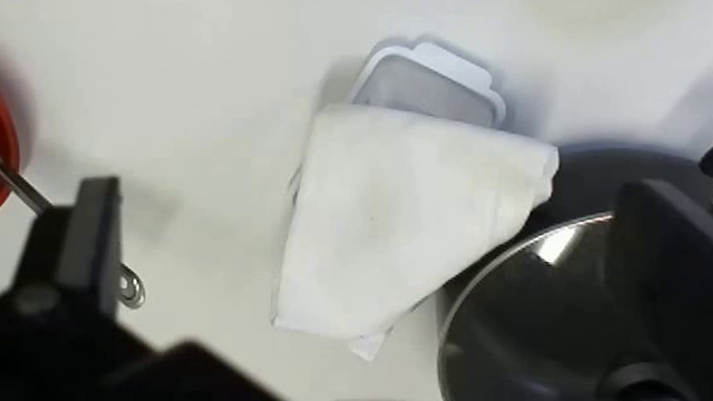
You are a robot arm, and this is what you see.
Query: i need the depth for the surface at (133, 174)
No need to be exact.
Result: Somewhere near 72 cm.
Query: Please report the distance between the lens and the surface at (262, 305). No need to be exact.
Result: Roughly 78 cm.
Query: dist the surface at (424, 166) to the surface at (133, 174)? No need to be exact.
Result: ~24 cm
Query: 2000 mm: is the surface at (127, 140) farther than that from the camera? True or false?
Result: False
